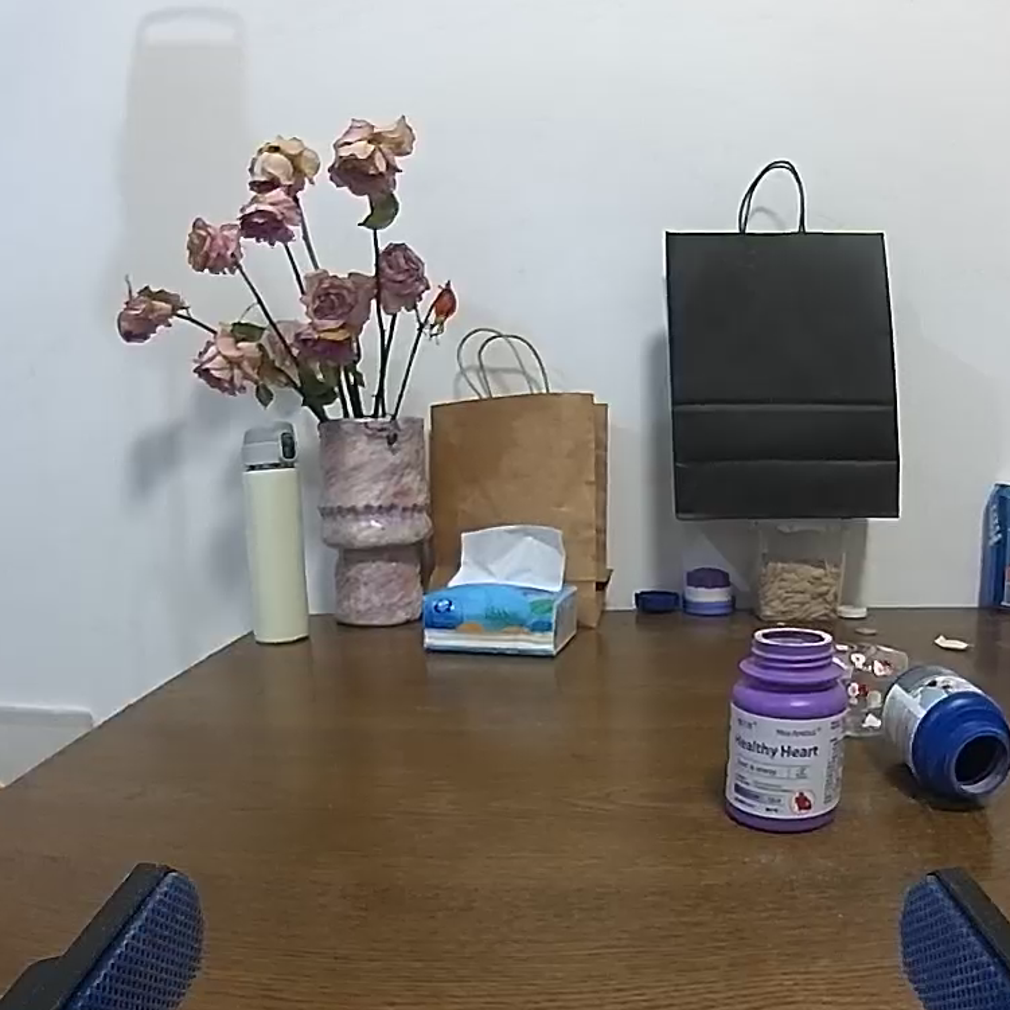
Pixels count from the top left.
[INFO] true distance the blue bottle seen at 952,728 to the brown wooden table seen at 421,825: 30.3cm.
[INFO] the purple bottle seen at 784,751 observed depth: 41.0cm.
[INFO] approx. length of the purple bottle seen at 784,751: 10.9cm.
[INFO] d(the tissue box seen at 502,620, the purple bottle seen at 784,751): 42.8cm.
